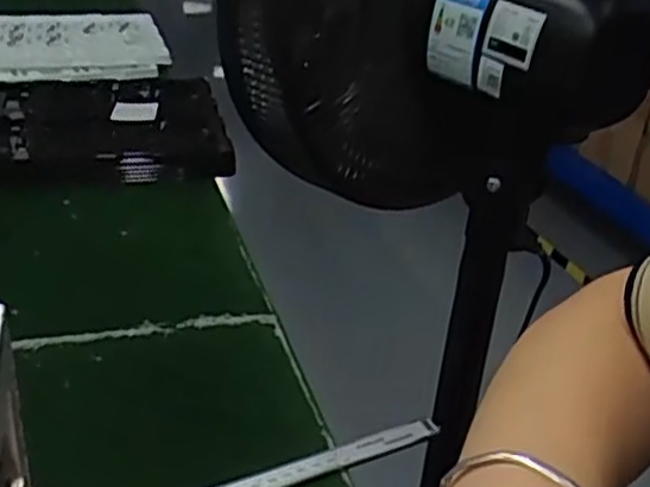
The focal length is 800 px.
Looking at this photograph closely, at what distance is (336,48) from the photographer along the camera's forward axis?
0.755 m

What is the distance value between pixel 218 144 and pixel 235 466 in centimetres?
44.7

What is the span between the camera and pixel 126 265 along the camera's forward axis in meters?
0.674

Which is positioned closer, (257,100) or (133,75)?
(257,100)

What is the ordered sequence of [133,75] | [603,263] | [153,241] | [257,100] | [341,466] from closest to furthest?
[341,466]
[257,100]
[153,241]
[133,75]
[603,263]

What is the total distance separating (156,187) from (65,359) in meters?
0.304

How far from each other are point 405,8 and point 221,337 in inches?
12.88

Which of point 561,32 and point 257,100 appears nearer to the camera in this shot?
point 561,32

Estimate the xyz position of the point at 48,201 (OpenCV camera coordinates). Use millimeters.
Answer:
(-259, -39, 741)

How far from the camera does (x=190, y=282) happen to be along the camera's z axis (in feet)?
2.195

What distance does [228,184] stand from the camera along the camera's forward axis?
2.774ft

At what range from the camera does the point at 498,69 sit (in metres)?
0.537

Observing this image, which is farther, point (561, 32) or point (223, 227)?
point (223, 227)

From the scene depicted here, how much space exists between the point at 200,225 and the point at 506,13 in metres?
0.357

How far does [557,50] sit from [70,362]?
0.386 metres

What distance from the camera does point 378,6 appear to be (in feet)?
2.207

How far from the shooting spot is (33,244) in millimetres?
679

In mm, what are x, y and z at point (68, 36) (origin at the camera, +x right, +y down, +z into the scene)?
(-395, -319, 1221)

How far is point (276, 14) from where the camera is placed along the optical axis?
2.337ft

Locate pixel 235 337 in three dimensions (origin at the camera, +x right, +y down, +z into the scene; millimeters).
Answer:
(-66, 70, 592)

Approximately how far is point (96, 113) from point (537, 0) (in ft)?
1.964

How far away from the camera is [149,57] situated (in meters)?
1.145

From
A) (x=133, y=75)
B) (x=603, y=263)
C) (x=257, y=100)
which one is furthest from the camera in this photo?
(x=603, y=263)
